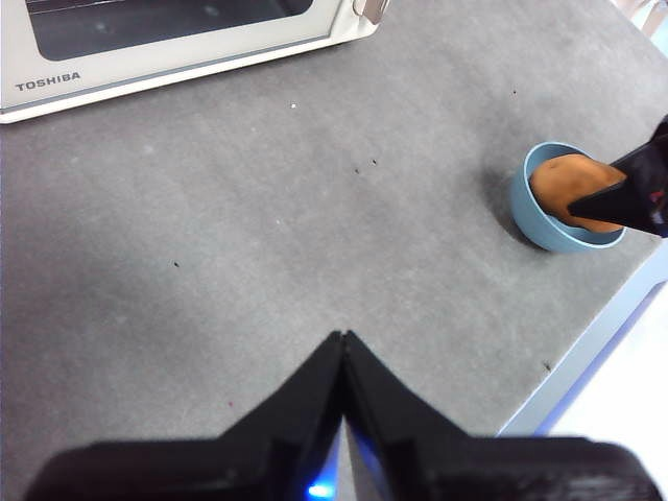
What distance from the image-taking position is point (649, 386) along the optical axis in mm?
460

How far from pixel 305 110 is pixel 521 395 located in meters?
0.329

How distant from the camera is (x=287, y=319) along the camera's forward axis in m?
0.369

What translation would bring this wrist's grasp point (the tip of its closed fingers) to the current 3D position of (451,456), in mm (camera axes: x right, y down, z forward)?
(11, -6, -69)

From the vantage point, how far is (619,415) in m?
0.434

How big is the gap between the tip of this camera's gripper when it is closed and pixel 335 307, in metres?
0.264

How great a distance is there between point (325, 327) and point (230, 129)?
0.198 meters

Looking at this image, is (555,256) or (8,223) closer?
(8,223)

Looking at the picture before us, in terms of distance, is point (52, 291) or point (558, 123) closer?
point (52, 291)

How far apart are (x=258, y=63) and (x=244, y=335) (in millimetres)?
277

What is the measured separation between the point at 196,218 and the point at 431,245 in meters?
0.212

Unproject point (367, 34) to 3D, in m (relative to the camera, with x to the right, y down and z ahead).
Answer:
(0.027, -0.226, 0.497)

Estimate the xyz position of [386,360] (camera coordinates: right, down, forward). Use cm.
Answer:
(3.6, 8.8, 38.1)

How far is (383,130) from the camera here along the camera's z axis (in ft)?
1.607

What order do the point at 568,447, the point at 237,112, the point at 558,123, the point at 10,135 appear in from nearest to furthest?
1. the point at 568,447
2. the point at 10,135
3. the point at 237,112
4. the point at 558,123

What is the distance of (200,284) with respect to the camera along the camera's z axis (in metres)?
0.359

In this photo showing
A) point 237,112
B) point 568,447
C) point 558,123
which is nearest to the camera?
point 568,447

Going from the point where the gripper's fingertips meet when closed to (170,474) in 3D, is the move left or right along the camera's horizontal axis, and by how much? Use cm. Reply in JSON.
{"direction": "left", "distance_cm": 2.0}

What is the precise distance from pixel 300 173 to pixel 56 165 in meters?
0.192

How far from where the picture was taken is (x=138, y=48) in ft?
1.153

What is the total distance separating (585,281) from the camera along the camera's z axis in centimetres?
49.0

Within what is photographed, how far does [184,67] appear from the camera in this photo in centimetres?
39.6

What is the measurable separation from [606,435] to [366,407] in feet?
1.398

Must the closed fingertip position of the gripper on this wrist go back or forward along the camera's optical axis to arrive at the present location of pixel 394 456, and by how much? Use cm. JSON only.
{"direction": "back", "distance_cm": 5.8}

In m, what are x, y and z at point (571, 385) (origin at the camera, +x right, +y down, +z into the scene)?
(0.209, 0.123, 0.434)

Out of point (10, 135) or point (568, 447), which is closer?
point (568, 447)

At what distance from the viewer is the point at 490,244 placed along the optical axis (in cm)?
47.0
